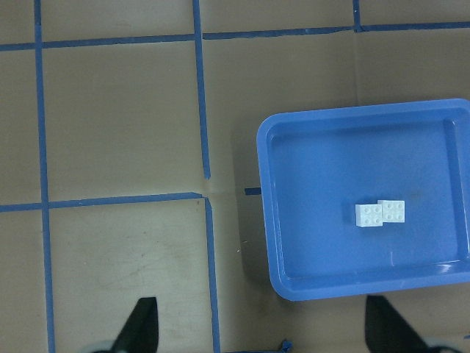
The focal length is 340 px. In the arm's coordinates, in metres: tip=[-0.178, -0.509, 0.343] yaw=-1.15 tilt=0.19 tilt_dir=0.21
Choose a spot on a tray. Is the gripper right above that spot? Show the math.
Tray: pixel (286, 146)
Going straight down, the gripper lands at: (238, 234)
Error right in the image ≈ 0.076 m
Error up in the image ≈ 0.129 m
Image right, in the arm's axes = (cos(yaw), sin(yaw)) = (cos(-1.15), sin(-1.15)) = (0.408, -0.913)
Image up, in the arm's axes = (-sin(yaw), cos(yaw)) = (0.913, 0.408)
Move = error right × image right + error up × image up = 0.076 × (0.408, -0.913) + 0.129 × (0.913, 0.408) = (0.149, -0.017) m
Goal = tip + move = (-0.178, -0.509) + (0.149, -0.017) = (-0.029, -0.526) m
Distance to move = √(0.149² + (-0.017)²) = 0.150 m
Lined up (within 0.02 m)? 0.150 ≥ 0.02, so no
